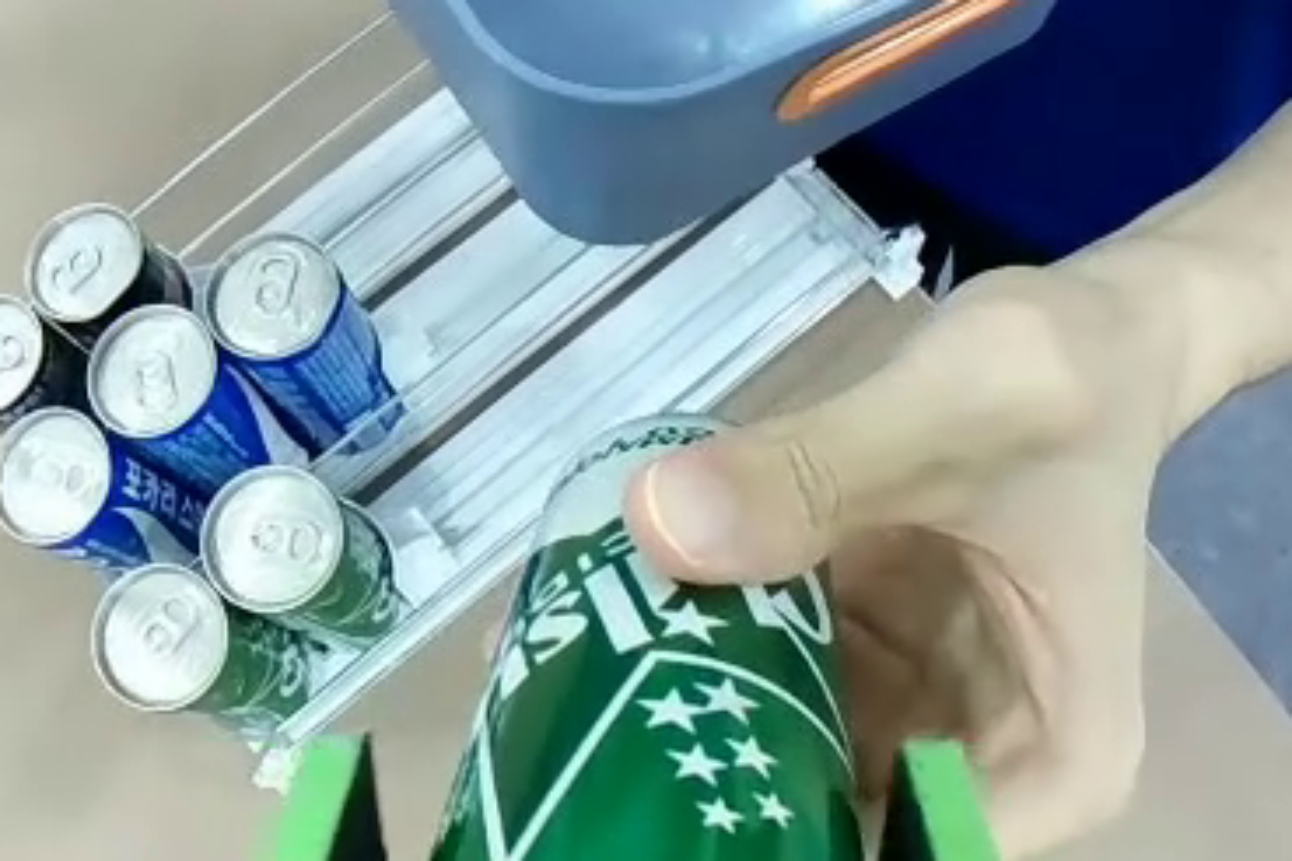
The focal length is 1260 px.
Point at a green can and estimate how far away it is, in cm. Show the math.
Pixel: (173, 649)
Endpoints: (188, 707), (218, 595)
Size in pixels = √((218 - 188)² + (707 - 595)²) = 116 px
Actual size ≈ 4.0 cm
Depth = focal length · actual size / size in pixels = 1260 · 4.0 / 116 = 43.4 cm
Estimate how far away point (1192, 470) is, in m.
1.479
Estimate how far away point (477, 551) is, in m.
0.558
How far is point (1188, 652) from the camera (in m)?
0.537
